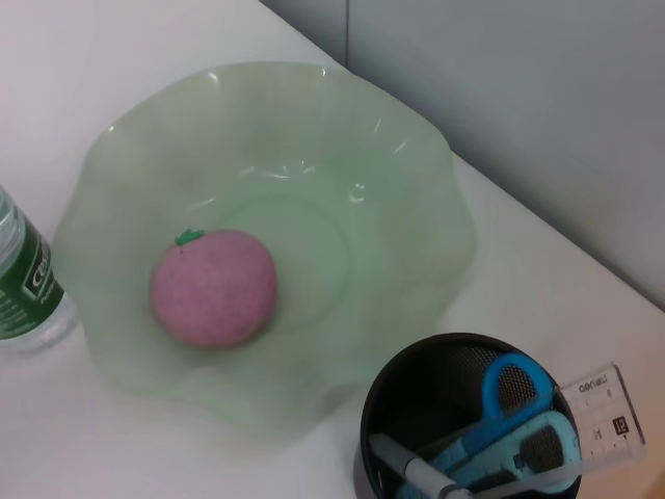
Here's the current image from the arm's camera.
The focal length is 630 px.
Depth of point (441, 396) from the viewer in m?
0.301 m.
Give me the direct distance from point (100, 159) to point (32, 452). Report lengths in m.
0.159 m.
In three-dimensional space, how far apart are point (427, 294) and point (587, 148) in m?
0.122 m.
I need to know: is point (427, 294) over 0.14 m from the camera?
Yes.
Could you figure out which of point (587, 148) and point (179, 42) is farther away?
Point (179, 42).
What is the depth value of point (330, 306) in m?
0.367 m.
